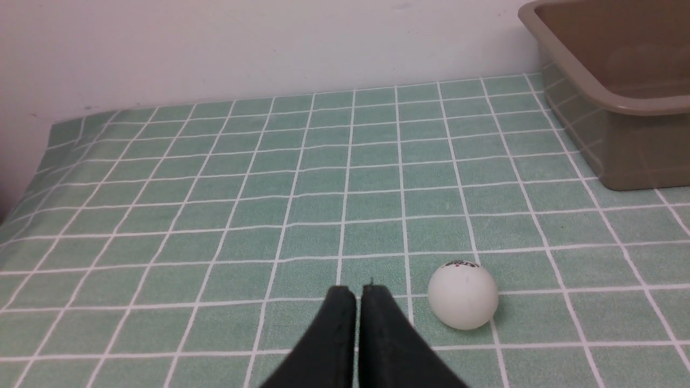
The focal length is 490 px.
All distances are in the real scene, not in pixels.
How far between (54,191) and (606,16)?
52.3 cm

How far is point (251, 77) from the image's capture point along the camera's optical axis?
0.542 meters

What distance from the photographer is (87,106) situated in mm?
558

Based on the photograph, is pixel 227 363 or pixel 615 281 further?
pixel 615 281

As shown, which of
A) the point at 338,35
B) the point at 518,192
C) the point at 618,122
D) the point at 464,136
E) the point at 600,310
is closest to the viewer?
the point at 600,310

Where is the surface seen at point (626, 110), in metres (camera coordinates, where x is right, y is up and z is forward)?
(0.170, 0.055, 0.297)

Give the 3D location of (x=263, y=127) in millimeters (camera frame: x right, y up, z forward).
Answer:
(-84, 73, 490)

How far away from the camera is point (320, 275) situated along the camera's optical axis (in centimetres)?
32.6

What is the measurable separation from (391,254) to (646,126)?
186 mm

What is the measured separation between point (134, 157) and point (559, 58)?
1.239 feet

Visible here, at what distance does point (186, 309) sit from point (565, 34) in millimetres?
413

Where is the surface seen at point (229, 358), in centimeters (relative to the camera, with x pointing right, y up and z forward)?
(-6.7, -9.1, 27.9)

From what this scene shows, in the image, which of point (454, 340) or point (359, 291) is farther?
point (454, 340)

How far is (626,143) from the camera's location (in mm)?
332

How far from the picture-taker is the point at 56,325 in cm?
30.7

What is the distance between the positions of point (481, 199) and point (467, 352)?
14.0 centimetres

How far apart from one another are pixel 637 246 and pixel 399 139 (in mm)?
213

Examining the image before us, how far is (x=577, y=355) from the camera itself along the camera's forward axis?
26.5cm

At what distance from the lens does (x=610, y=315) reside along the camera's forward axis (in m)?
0.284

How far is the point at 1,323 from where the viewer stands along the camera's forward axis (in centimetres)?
31.2

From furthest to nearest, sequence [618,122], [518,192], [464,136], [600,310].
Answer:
[464,136]
[518,192]
[618,122]
[600,310]

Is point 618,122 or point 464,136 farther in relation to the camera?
point 464,136

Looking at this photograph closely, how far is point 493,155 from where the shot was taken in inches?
16.67
